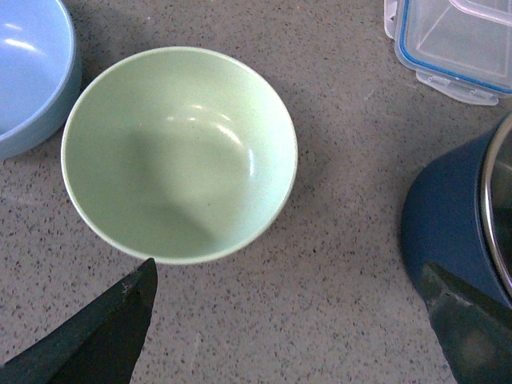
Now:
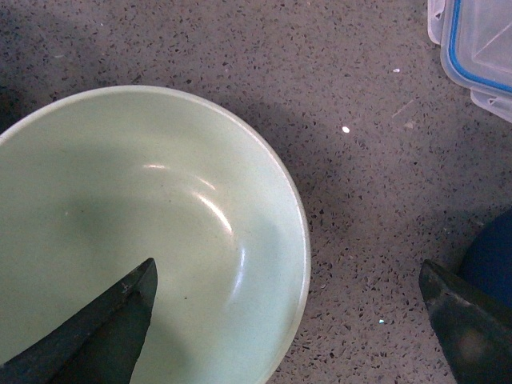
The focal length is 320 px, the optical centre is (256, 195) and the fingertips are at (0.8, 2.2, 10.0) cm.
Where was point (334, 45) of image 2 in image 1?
[316, 37]
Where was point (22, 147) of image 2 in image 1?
[108, 85]
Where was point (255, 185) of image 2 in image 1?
[264, 121]
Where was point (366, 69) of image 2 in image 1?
[340, 55]
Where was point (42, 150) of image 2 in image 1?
[121, 87]
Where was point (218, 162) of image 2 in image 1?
[238, 106]
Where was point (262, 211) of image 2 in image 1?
[267, 140]
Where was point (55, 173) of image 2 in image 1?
[125, 107]
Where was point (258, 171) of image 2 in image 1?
[267, 112]
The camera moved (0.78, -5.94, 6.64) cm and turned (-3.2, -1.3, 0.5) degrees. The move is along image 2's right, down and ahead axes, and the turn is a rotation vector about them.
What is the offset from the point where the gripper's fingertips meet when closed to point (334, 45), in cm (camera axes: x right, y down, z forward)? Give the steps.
Match in image 1: (316, 37)
Lens distortion: small
Without the rotation = (316, 37) rotated by (3.2, 1.3, -0.5) degrees = (324, 13)
Shift in y = 13 - 45 = -32 px
Pixels from centre = 13 - 195 = -182 px
Depth = (focal length · move down - pixels from centre · move ahead) / shift = (320 · (-5.94) - (-182) · 6.64) / (-32) = (-1900.8 - (-1208.48)) / (-32) = -692.32 / (-32) = 21.6 cm
Right of the camera ≈ 5.3 cm
Down from the camera ≈ -10.3 cm
From the fingertips = (right, down, depth) - fingertips = (5.3, -10.3, 21.6) - (0.8, 2.2, 10.0) = (4.5, -12.5, 11.6) cm
Is that point where the fingertips would close? no
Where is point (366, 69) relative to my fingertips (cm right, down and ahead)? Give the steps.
Match in image 1: (340, 55)
Lens distortion: small
Without the rotation = (340, 55) rotated by (3.2, 1.3, -0.5) degrees = (349, 31)
Shift in y = 31 - 69 = -38 px
Pixels from centre = 31 - 195 = -164 px
Depth = (focal length · move down - pixels from centre · move ahead) / shift = (320 · (-5.94) - (-164) · 6.64) / (-38) = (-1900.8 - (-1088.96)) / (-38) = -811.84 / (-38) = 21.4 cm
Right of the camera = (x - centre x) · depth / focal length = (366 - 256) · 21.4 / 320 = 7.4 cm
Down from the camera = (y - centre y) · depth / focal length = (69 - 195) · 21.4 / 320 = -8.4 cm
From the fingertips = (right, down, depth) - fingertips = (7.4, -8.4, 21.4) - (0.8, 2.2, 10.0) = (6.6, -10.6, 11.4) cm
Is that point where the fingertips would close? no
